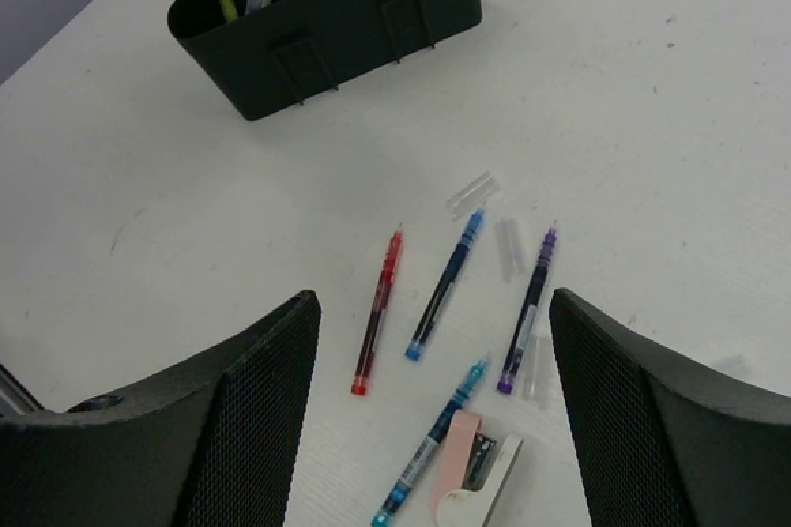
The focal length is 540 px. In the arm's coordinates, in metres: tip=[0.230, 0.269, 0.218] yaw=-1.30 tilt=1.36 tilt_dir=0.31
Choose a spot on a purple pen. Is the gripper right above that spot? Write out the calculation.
Purple pen: pixel (539, 278)
Going straight down, the gripper lands at: (497, 409)
Error right in the image ≈ 0.032 m
Error up in the image ≈ 0.081 m
Image right, in the arm's axes = (cos(yaw), sin(yaw)) = (cos(-1.30), sin(-1.30)) = (0.267, -0.964)
Image up, in the arm's axes = (-sin(yaw), cos(yaw)) = (0.964, 0.267)
Move = error right × image right + error up × image up = 0.032 × (0.267, -0.964) + 0.081 × (0.964, 0.267) = (0.087, -0.009) m
New position = tip + move = (0.230, 0.269) + (0.087, -0.009) = (0.317, 0.260) m
Length of the move = √(0.087² + (-0.009)²) = 0.087 m
Lined up (within 0.02 m)? 0.087 ≥ 0.02, so no
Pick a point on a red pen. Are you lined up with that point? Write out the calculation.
Red pen: pixel (388, 274)
Going straight down, the gripper lands at: (497, 409)
Error right in the image ≈ -0.071 m
Error up in the image ≈ 0.091 m
Image right, in the arm's axes = (cos(yaw), sin(yaw)) = (cos(-1.30), sin(-1.30)) = (0.267, -0.964)
Image up, in the arm's axes = (-sin(yaw), cos(yaw)) = (0.964, 0.267)
Move = error right × image right + error up × image up = -0.071 × (0.267, -0.964) + 0.091 × (0.964, 0.267) = (0.069, 0.093) m
New position = tip + move = (0.230, 0.269) + (0.069, 0.093) = (0.299, 0.362) m
Length of the move = √(0.069² + 0.093²) = 0.116 m
Lined up (within 0.02 m)? 0.116 ≥ 0.02, so no
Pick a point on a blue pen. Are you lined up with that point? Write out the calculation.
Blue pen: pixel (445, 285)
Going straight down, the gripper lands at: (497, 409)
Error right in the image ≈ -0.030 m
Error up in the image ≈ 0.081 m
Image right, in the arm's axes = (cos(yaw), sin(yaw)) = (cos(-1.30), sin(-1.30)) = (0.267, -0.964)
Image up, in the arm's axes = (-sin(yaw), cos(yaw)) = (0.964, 0.267)
Move = error right × image right + error up × image up = -0.030 × (0.267, -0.964) + 0.081 × (0.964, 0.267) = (0.070, 0.051) m
New position = tip + move = (0.230, 0.269) + (0.070, 0.051) = (0.300, 0.320) m
Length of the move = √(0.070² + 0.051²) = 0.087 m
Lined up (within 0.02 m)? 0.087 ≥ 0.02, so no
